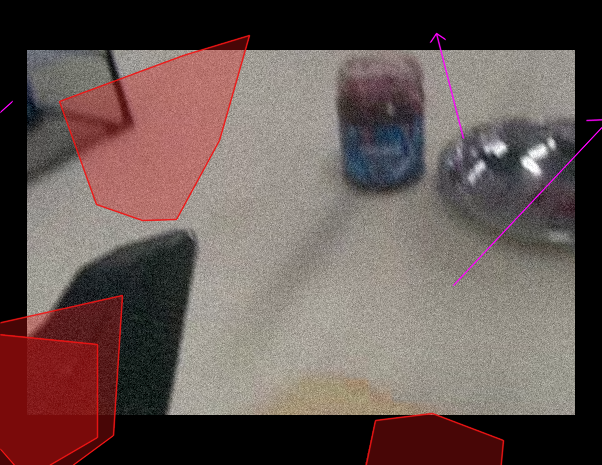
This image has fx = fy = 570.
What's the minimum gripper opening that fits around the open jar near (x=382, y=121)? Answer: Roughly 5.3 cm.
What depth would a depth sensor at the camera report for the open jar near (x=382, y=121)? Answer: It's 34.4 cm away.
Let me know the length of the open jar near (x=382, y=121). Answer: Roughly 8.7 cm at its longest.
